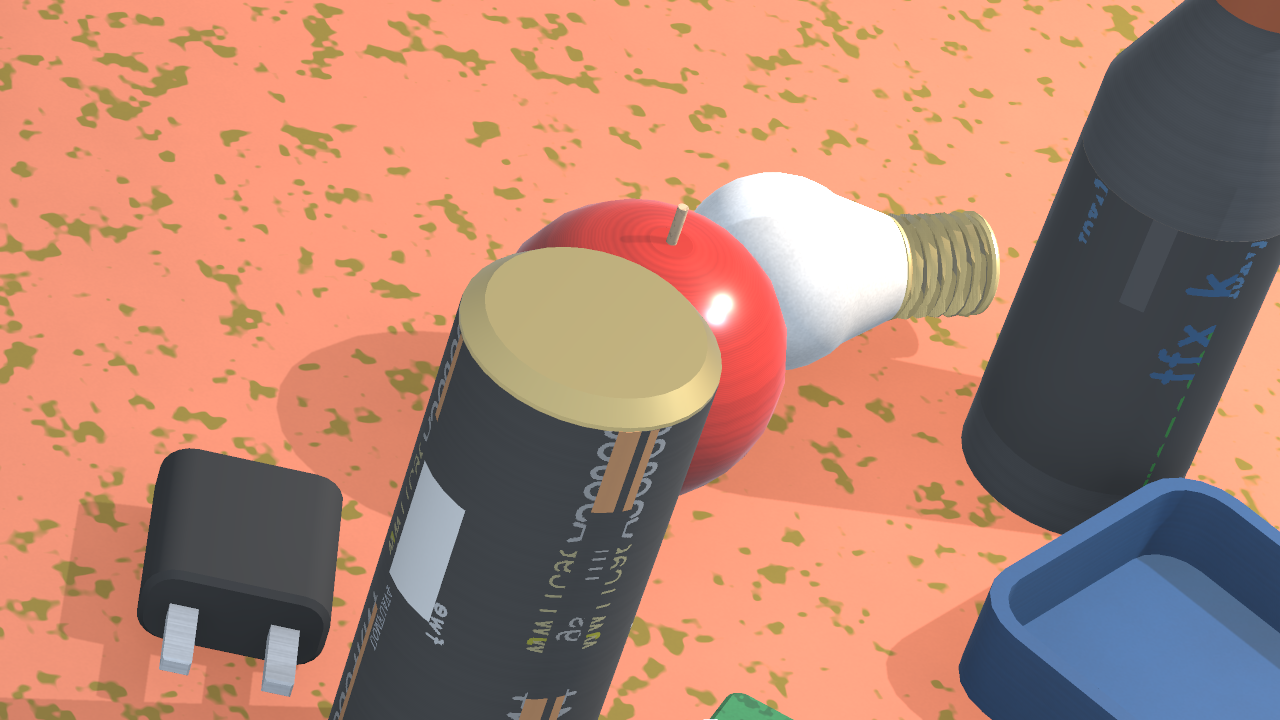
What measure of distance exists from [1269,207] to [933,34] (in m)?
0.221

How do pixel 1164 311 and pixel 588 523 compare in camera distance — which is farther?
pixel 1164 311

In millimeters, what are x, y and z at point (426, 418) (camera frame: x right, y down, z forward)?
(-42, 12, 1002)

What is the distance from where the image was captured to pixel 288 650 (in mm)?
1075

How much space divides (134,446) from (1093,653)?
22.3cm

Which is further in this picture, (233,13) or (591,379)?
(233,13)

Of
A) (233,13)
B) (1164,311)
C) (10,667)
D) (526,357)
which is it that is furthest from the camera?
(233,13)

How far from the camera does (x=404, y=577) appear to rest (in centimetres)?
101.2

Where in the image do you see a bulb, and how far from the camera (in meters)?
(854, 259), 1.188 meters

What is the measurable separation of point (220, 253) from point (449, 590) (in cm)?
20.9

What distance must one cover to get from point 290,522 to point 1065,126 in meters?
0.312

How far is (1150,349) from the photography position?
1.158 meters

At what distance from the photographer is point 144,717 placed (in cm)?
106.5

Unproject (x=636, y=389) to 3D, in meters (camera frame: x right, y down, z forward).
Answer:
(-0.001, 0.006, 0.975)

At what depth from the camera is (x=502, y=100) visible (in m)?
1.267

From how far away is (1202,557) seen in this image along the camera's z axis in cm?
119.0

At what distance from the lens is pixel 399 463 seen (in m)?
1.150

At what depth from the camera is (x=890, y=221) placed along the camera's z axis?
1.207 m
